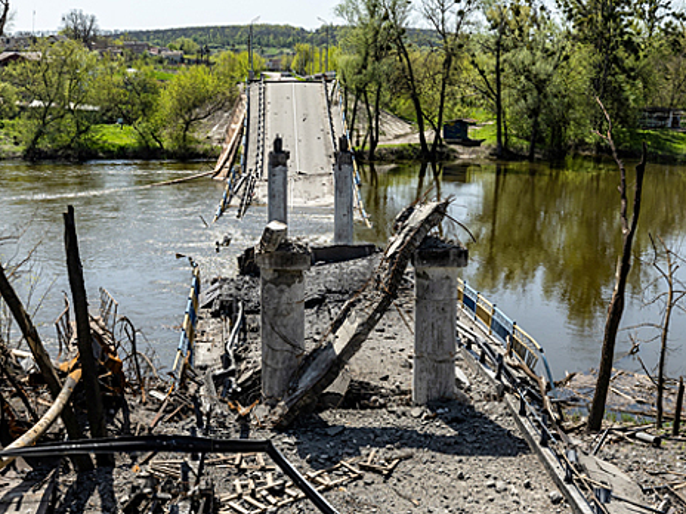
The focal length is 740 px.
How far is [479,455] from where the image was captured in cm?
973

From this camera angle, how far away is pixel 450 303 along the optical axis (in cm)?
1112

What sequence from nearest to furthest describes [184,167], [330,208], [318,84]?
[330,208] → [318,84] → [184,167]

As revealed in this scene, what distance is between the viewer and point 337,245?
23.5 metres

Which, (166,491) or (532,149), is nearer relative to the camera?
(166,491)

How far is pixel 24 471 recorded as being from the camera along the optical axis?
8.71 meters

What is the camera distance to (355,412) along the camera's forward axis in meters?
11.3

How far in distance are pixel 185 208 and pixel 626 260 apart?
28.4 m

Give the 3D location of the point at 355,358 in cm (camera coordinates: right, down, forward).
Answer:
(24, 195, 1420)

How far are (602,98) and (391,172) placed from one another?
55.1 ft

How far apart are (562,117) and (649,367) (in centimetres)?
4004

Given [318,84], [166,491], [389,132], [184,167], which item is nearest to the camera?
[166,491]

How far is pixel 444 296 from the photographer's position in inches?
436

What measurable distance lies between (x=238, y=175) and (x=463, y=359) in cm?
2184

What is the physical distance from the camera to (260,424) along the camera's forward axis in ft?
35.2

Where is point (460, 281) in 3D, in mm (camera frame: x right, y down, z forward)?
(3076, 639, 19418)

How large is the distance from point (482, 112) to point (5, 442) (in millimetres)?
67127

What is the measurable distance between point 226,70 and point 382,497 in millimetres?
75332

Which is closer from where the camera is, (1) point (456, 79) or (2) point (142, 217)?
(2) point (142, 217)

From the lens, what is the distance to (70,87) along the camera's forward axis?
187 feet

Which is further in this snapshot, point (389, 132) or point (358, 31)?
point (389, 132)

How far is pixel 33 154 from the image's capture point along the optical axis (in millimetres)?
54427

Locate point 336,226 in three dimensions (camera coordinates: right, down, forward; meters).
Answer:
(-0.23, -1.02, 24.91)
